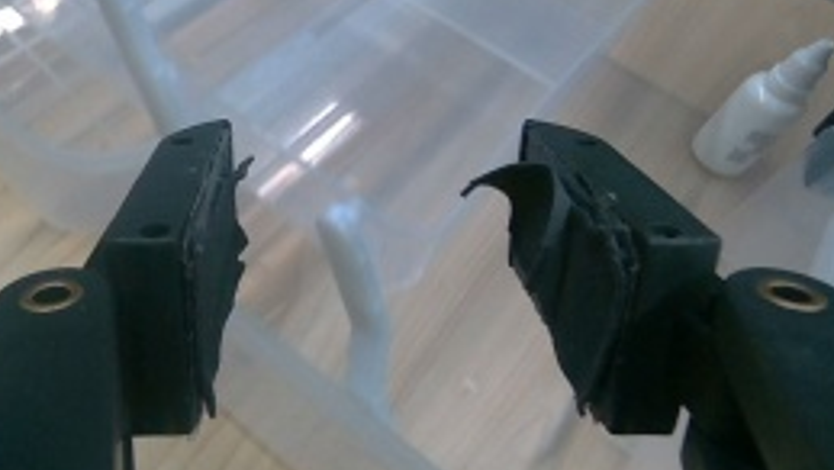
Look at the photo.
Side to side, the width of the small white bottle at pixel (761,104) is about 30 mm.
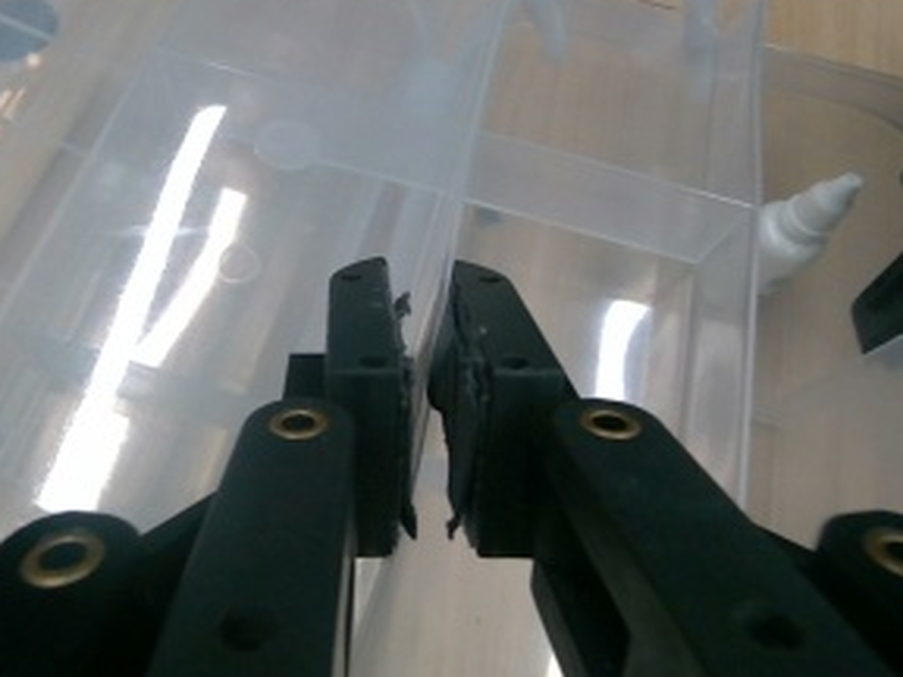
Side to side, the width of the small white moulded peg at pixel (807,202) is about 24 mm.
